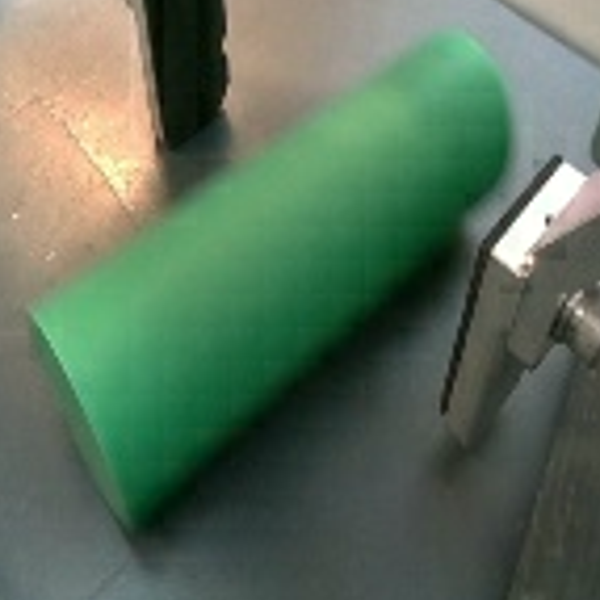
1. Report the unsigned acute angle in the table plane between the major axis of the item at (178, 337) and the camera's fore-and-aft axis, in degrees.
53°
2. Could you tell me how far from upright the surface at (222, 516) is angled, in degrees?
90°
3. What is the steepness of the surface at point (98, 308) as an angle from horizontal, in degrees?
16°
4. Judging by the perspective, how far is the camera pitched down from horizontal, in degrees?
50°
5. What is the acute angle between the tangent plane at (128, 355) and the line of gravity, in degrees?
75°
